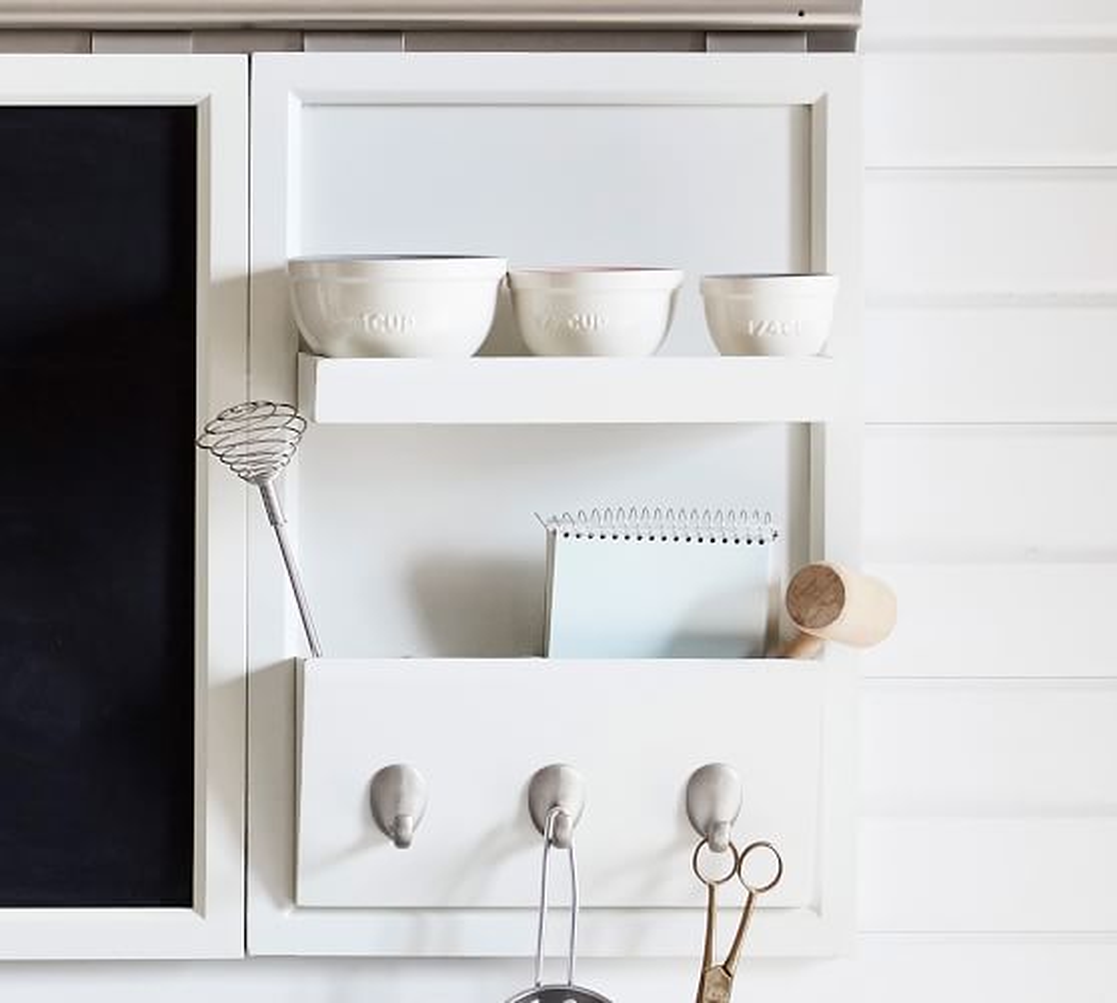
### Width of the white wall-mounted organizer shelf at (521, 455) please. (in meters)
0.4 m

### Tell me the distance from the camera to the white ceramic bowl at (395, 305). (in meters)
1.6 m

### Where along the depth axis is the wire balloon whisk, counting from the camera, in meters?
1.7 m

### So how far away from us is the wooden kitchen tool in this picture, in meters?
1.7 m

